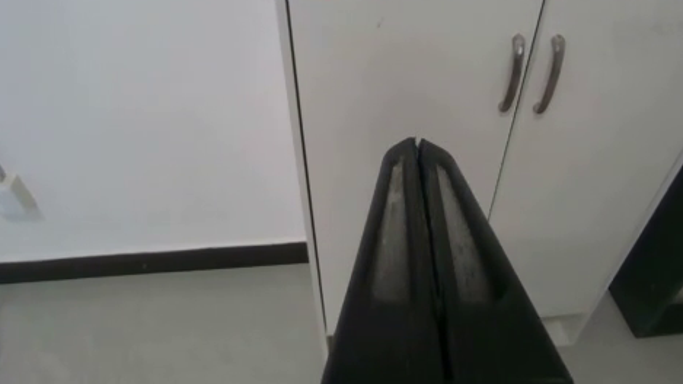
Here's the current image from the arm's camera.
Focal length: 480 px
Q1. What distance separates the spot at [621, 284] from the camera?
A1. The camera is separated from the spot at [621, 284] by 101 cm.

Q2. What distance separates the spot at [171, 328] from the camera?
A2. The camera is separated from the spot at [171, 328] by 105 cm.

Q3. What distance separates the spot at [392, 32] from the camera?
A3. The camera is separated from the spot at [392, 32] by 45 cm.

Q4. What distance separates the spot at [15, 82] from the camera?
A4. The camera is separated from the spot at [15, 82] by 79 cm.

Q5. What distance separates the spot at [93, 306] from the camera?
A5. The camera is separated from the spot at [93, 306] by 109 cm.

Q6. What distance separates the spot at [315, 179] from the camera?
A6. The camera is separated from the spot at [315, 179] by 57 cm.

